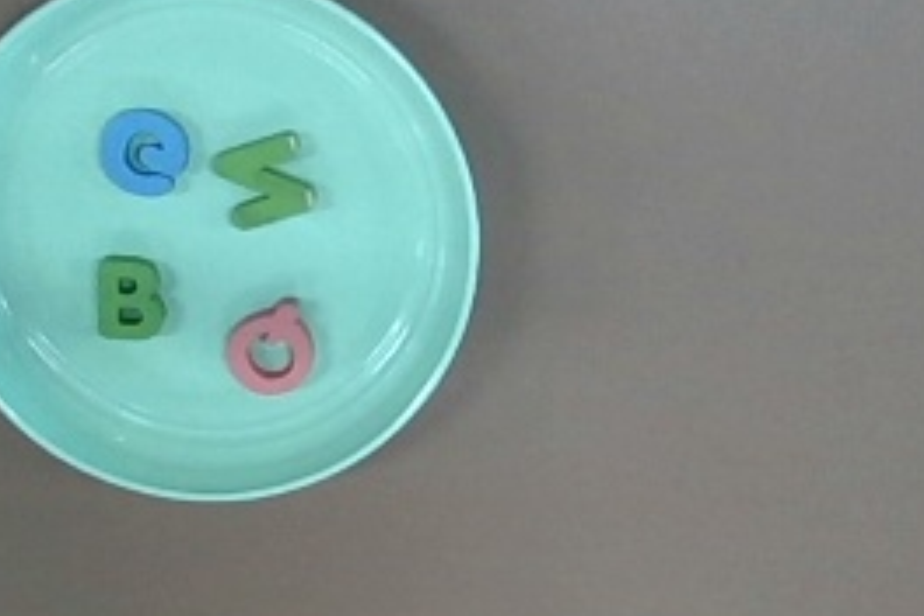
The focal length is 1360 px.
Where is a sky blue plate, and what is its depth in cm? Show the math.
Pixel: (208, 236)
Edge pixels: (5, 36), (398, 430)
Span in the image = sqrt((398 - 5)^2 + (430 - 36)^2) = 556 px
Real span: about 19.7 cm
Depth = focal length * real span / span in the image = 1360 * 19.7 / 556 = 48.2 cm
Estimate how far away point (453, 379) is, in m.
0.524
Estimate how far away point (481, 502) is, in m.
0.538
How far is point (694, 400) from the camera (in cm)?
52.6
